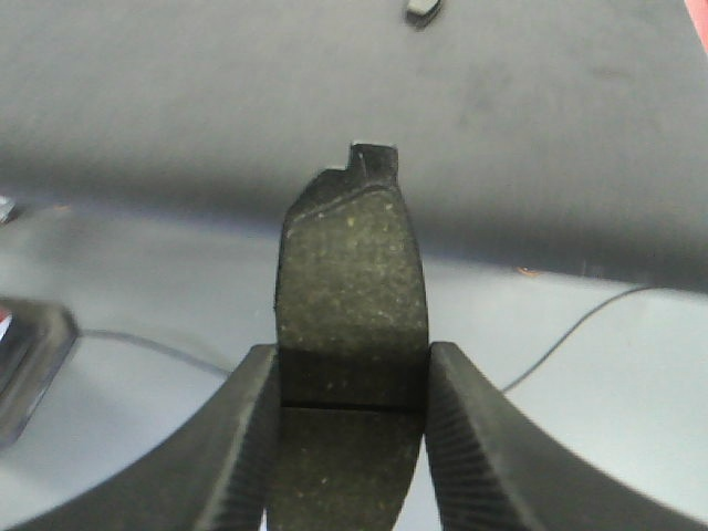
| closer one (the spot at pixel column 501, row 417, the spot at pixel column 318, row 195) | the spot at pixel column 501, row 417 |
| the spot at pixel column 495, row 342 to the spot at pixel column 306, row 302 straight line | 121.3 centimetres |
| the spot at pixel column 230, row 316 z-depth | 133.2 centimetres |
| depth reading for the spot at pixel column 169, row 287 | 140.0 centimetres |
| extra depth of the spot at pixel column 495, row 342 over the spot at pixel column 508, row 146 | 82.6 centimetres |
